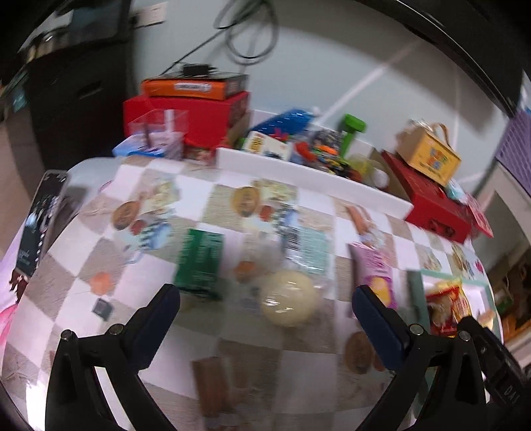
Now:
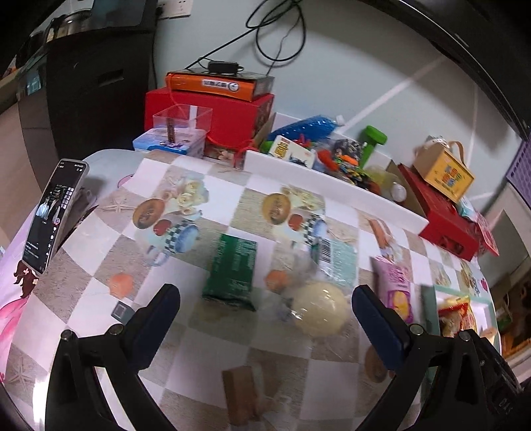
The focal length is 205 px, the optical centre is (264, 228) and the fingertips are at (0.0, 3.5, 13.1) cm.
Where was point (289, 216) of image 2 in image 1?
[258, 208]
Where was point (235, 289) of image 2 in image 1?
[201, 280]
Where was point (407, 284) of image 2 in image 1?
[388, 270]
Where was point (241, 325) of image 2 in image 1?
[210, 316]
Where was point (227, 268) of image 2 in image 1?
[193, 260]
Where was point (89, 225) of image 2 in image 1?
[73, 230]
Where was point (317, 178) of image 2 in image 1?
[290, 169]
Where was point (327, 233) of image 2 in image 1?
[299, 222]
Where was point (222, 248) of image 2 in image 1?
[191, 242]
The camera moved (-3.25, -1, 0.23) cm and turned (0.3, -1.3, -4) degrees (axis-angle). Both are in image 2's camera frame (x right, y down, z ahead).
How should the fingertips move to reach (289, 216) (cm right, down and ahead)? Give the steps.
Same point in image 1: (258, 208)
Lens distortion: small
Without the rotation = (258, 208) rotated by (-0.3, 1.3, 4) degrees = (264, 209)
Shift in x = 264 - 289 = -25 px
Pixels from centre = 264 - 264 = 0 px
Depth = (focal length × move right - pixels from centre × move ahead) / shift = (205 × (-3.25) - 0 × 0.23) / (-25) = (-666.25 - 0) / (-25) = -666.25 / (-25) = 26.6 cm
Right of the camera = (x - centre x) × depth / focal length = (289 - 264) × 26.6 / 205 = 3.2 cm
Down from the camera = (y - centre y) × depth / focal length = (216 - 228) × 26.6 / 205 = -1.6 cm
Offset = (right, down, depth) - fingertips = (3.2, -1.6, 26.6) - (0.0, 3.5, 13.1) = (3.2, -5.1, 13.5) cm
Between the fingers? no
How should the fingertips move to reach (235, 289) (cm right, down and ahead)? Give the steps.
Same point in image 1: (201, 280)
Lens distortion: too large to triangulate
Depth by eye ≈ 17.9 cm
Right of the camera ≈ -2.6 cm
Down from the camera ≈ 5.6 cm
Offset = (right, down, depth) - fingertips = (-2.6, 5.6, 17.9) - (0.0, 3.5, 13.1) = (-2.6, 2.1, 4.8) cm
Between the fingers? no
